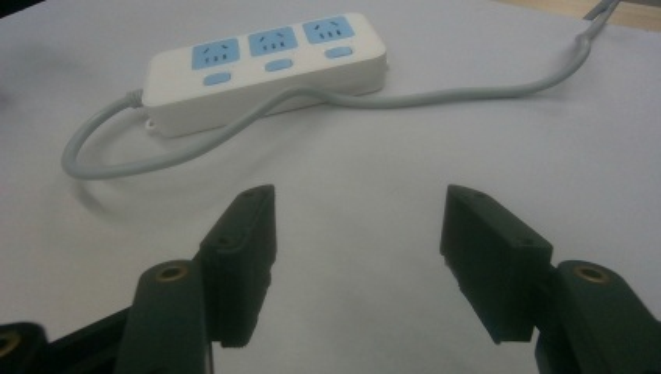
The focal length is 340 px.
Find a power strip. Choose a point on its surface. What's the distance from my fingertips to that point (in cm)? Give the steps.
Where the fingertips would meet: at (356, 206), depth: about 11.2 cm
Power strip: at (212, 78), depth: about 22.6 cm
Forward = object depth - fingertip depth = 22.6 - 11.2 = 11.4 cm
Right of the fingertips: about -8.7 cm
Down from the fingertips: about -7.9 cm
Distance = sqrt(forward^2 + right^2 + down^2) = sqrt(11.4^2 + (-8.7)^2 + (-7.9)^2) = 16.4 cm
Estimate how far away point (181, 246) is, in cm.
18.1
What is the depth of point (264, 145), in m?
0.22
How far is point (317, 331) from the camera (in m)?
0.15
